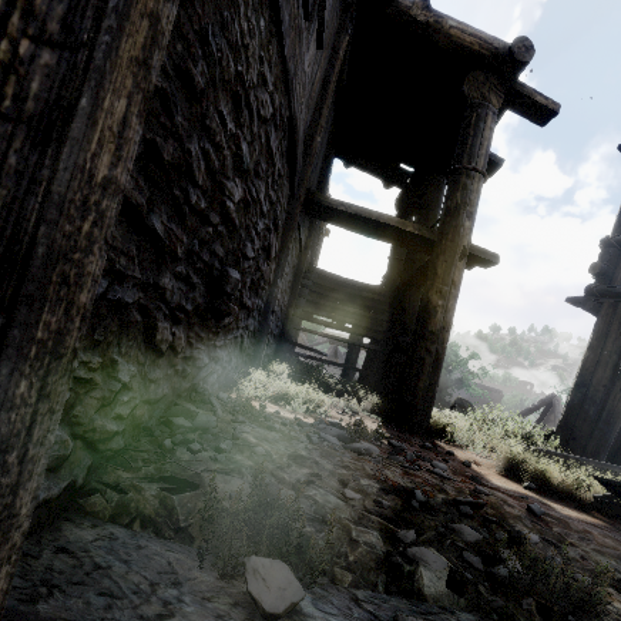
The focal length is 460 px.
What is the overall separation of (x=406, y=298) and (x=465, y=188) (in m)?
2.53

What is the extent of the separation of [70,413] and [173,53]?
1179 mm

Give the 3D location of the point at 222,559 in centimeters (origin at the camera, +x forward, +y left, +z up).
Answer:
(128, 26, -73)

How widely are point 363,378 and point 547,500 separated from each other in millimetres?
6987

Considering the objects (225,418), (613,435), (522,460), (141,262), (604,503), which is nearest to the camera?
(141,262)

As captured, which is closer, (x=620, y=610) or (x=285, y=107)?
(x=620, y=610)

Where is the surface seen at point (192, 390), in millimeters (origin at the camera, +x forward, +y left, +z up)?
(2992, 793, -547)

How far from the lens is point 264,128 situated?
9.66 ft

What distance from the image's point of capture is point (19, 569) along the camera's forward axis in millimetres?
1071

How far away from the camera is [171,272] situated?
1.97m

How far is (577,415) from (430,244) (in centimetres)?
396

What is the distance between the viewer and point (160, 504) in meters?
1.62

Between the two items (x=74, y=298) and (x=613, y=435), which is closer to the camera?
(x=74, y=298)

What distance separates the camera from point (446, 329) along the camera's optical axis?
5670 millimetres

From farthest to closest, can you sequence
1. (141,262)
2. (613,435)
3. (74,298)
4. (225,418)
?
(613,435) > (225,418) > (141,262) > (74,298)

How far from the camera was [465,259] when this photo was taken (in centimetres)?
583

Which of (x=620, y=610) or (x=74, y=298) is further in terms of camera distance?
(x=620, y=610)

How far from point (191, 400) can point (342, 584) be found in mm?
1685

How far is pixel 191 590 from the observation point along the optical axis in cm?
124

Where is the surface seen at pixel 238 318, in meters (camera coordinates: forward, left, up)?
(3.84, 0.62, -0.08)

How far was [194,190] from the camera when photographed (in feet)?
6.59

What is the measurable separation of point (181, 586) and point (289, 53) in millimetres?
3016

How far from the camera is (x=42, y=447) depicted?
0.66m
